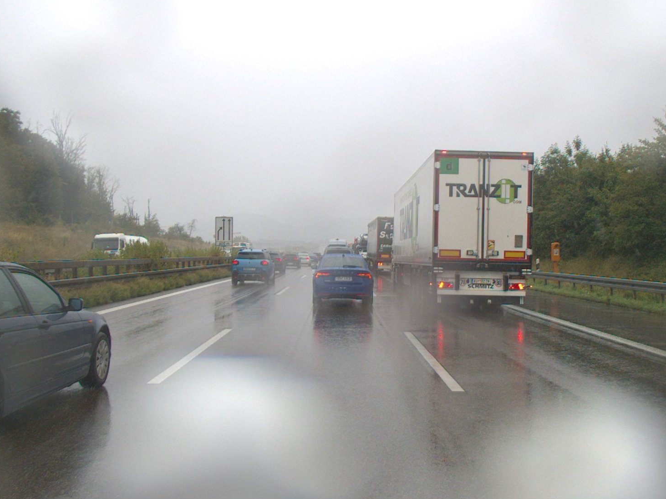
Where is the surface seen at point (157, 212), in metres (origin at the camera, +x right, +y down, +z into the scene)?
(-12.37, -2.49, 52.22)

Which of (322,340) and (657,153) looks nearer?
(322,340)

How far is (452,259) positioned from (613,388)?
10.5m

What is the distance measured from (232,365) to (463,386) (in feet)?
150

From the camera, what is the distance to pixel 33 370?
6352 millimetres

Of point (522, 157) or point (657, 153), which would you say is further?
point (657, 153)

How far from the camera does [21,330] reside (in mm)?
6197

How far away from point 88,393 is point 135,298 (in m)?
16.9

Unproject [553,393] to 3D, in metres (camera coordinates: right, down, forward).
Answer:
(5.54, 3.45, 18.28)

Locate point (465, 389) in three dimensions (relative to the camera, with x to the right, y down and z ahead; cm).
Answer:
(150, 150, 826)

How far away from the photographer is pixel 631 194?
30718 millimetres

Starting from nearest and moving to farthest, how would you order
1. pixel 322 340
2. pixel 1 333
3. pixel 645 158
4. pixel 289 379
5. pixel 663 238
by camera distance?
pixel 1 333
pixel 289 379
pixel 322 340
pixel 663 238
pixel 645 158

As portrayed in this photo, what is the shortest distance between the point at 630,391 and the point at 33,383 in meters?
6.30

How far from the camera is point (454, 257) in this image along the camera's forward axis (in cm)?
1880

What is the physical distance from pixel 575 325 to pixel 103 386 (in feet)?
36.2

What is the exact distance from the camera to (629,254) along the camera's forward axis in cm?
3380

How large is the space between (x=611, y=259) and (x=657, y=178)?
20.2ft

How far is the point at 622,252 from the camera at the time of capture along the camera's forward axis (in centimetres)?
3505

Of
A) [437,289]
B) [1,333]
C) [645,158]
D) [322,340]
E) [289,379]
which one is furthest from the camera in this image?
[645,158]

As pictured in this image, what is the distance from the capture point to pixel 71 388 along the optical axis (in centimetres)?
771

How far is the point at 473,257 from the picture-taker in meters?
18.8

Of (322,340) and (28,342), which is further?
(322,340)

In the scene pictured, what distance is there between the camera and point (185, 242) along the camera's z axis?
173ft
